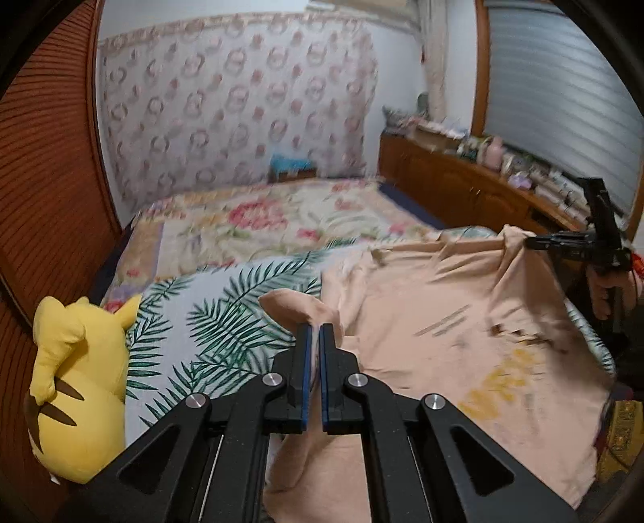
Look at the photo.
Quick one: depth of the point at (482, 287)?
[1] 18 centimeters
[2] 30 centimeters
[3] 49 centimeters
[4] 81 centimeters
[2]
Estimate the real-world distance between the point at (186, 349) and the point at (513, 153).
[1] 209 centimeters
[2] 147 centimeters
[1]
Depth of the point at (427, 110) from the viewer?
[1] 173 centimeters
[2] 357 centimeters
[1]
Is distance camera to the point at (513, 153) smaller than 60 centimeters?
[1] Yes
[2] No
[2]
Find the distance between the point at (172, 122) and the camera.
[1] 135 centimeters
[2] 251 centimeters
[1]
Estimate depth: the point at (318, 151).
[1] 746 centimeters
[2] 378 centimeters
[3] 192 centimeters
[3]
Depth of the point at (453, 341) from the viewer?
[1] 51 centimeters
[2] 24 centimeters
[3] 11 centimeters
[2]
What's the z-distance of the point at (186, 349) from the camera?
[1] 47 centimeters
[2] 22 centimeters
[2]
